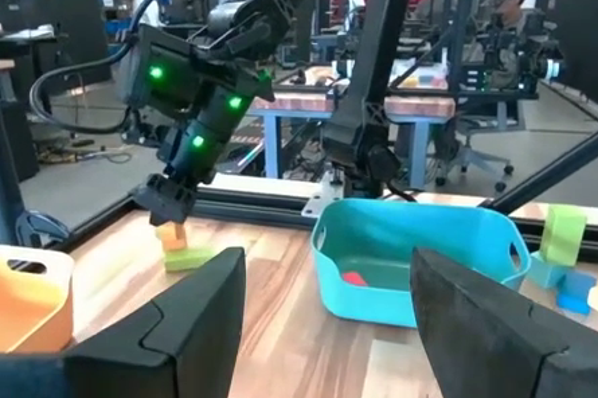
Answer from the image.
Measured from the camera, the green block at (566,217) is 461 mm away.
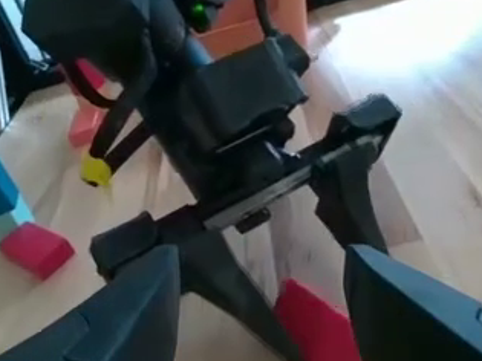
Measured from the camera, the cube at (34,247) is 371 mm away.
